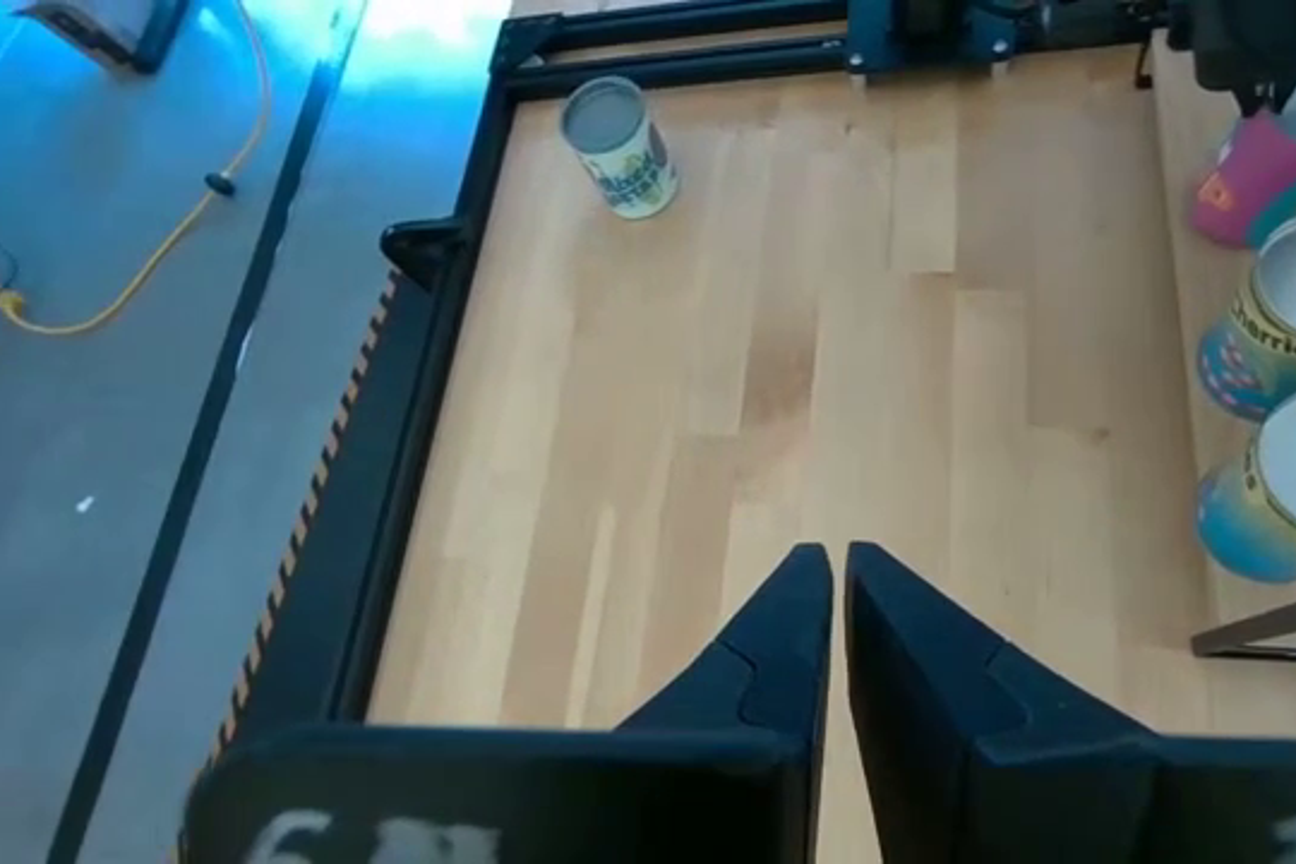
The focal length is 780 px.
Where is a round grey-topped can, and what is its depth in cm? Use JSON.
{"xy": [610, 130], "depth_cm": 55.1}
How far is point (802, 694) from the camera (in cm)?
6.4
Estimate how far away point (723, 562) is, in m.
0.506
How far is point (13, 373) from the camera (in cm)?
198.1
